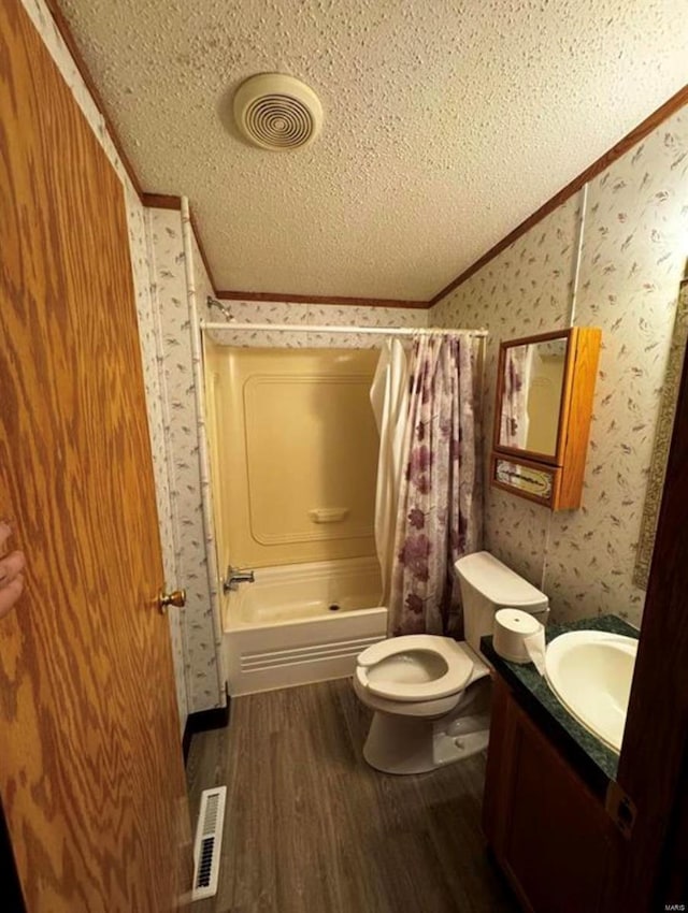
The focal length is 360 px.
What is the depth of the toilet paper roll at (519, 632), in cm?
104.9
